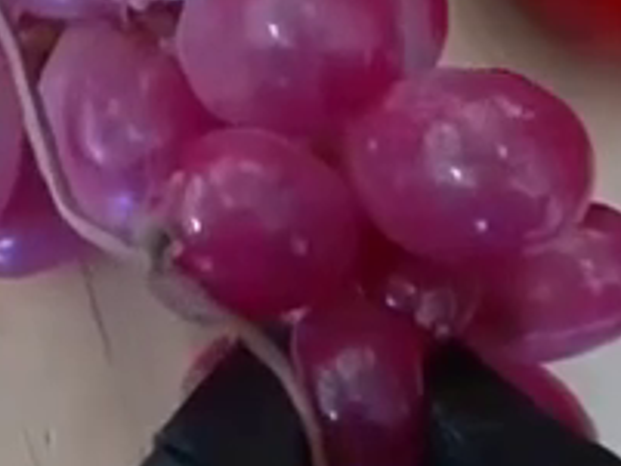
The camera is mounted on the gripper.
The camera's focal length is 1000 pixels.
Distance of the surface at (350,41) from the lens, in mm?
88 millimetres
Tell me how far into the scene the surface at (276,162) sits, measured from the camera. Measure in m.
0.089 metres
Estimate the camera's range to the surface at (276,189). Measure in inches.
3.5 inches
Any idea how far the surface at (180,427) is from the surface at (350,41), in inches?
1.4 inches
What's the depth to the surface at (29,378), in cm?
12.1 centimetres
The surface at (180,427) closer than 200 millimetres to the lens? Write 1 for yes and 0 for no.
1
